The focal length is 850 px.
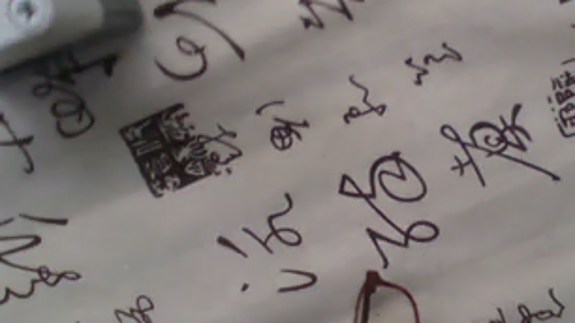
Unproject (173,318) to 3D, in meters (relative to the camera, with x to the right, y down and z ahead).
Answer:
(-0.046, 0.065, 0.353)

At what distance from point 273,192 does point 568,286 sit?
12.2 centimetres

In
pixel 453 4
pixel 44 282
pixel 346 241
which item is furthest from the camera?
pixel 44 282

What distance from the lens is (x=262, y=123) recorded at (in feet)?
1.096

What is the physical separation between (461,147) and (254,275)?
9.8cm

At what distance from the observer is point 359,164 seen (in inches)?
13.01

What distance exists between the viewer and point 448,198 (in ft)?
1.071

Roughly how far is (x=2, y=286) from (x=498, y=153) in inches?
8.25

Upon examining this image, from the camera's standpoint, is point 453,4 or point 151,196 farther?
point 151,196

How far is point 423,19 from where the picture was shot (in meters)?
0.316

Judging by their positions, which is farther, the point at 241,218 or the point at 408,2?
the point at 241,218

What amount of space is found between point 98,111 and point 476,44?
149mm

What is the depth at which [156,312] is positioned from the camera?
354mm

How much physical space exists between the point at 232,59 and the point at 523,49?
0.110 metres

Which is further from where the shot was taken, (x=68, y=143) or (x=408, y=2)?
(x=68, y=143)

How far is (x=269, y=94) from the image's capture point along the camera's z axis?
332 millimetres

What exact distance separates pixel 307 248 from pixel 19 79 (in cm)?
13.0

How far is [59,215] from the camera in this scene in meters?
0.353

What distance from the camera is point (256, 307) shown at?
0.347 meters

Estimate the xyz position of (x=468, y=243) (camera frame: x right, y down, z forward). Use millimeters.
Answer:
(71, 32, 328)

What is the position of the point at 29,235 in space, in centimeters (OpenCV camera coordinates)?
(-10.4, 3.0, 35.7)

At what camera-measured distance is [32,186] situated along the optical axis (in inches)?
13.88

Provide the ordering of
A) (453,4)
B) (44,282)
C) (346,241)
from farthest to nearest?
(44,282) > (346,241) > (453,4)
